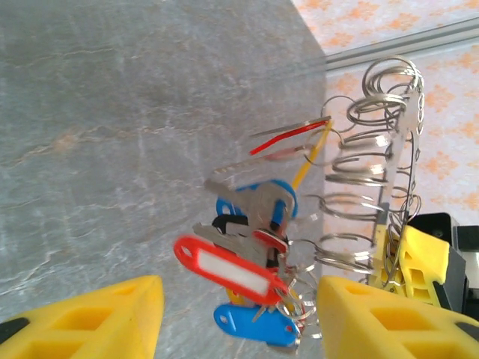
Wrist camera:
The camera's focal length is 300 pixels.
With y measured downward from the top of the image, whose center has the lower y number, the red-tagged key at pixel <238, 274> or the blue tag at pixel <275, 329>?
A) the red-tagged key
B) the blue tag

A)

In a NumPy image array indexed as img[row, col] with row 0 at the top, is the row index of the blue tag at pixel <275, 329> larger than that of the red-tagged key at pixel <238, 274>?
A) yes
B) no

A)

